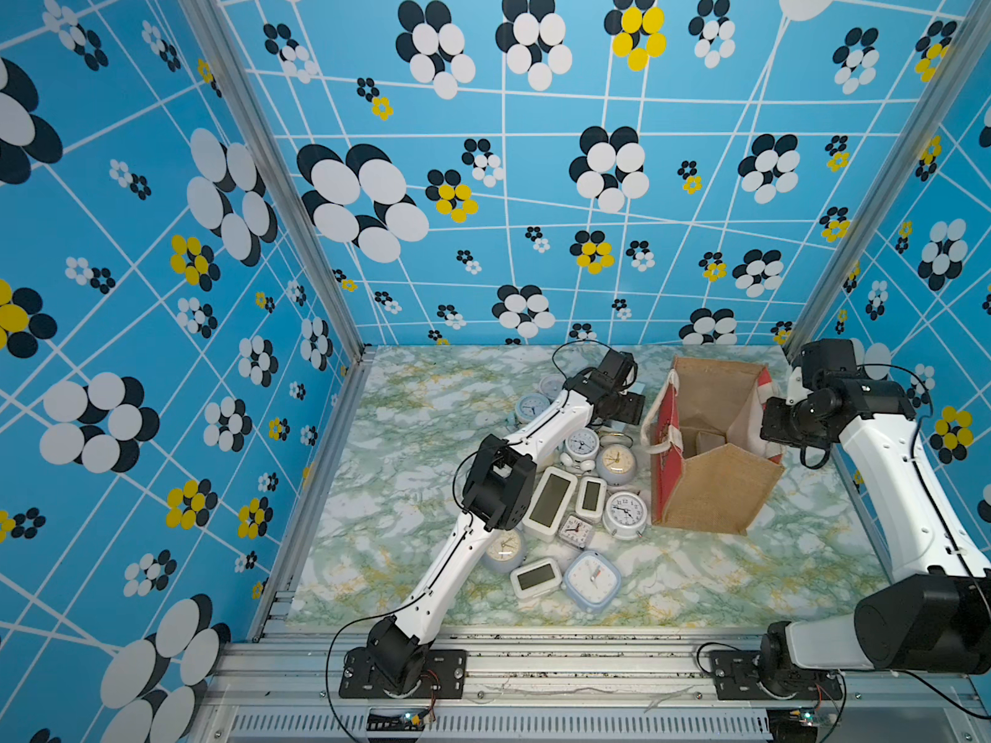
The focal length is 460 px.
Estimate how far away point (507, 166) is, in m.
0.908
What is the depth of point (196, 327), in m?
0.713
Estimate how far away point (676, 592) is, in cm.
83.7
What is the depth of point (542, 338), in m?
1.241
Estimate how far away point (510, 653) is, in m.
0.785
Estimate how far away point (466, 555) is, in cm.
67.4
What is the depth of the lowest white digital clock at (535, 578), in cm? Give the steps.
Physical size ~ 9.5 cm
Edge pixels: (509, 585), (561, 572)
Size in the image = sqrt((561 - 509)**2 + (585 - 572)**2) = 54 px
Distance from the camera = focal length * physical size / size in the image = 460 * 9.5 / 54 = 80.9 cm
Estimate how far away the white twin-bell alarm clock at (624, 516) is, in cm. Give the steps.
Physical size ~ 9.6 cm
Edge pixels: (619, 540), (629, 491)
Size in the image = sqrt((629 - 619)**2 + (540 - 491)**2) = 50 px
Distance from the camera = focal length * physical size / size in the image = 460 * 9.6 / 50 = 88.3 cm
